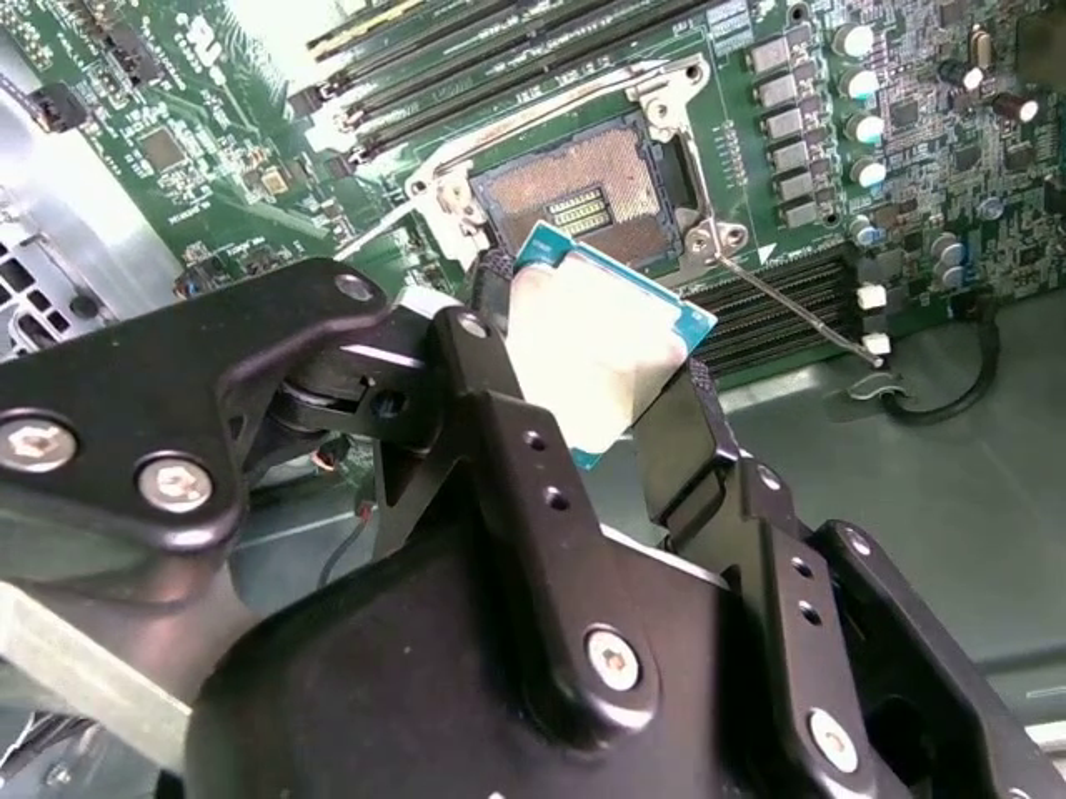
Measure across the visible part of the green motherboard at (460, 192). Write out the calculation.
Physical size ≈ 31.2 cm
Endpoints: (129, 192), (1055, 192)
Size in pixels = 1055 − 129 = 926 px
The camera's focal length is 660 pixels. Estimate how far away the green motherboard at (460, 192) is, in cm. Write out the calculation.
Distance from the camera = focal length × physical size / size in pixels = 660 × 31.2 / 926 = 22.2 cm
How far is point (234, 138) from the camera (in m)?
0.21
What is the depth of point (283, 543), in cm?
30.9
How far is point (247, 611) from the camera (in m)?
0.07
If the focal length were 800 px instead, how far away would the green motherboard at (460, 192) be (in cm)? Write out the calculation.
Distance from the camera = focal length × physical size / size in pixels = 800 × 31.2 / 926 = 27.0 cm
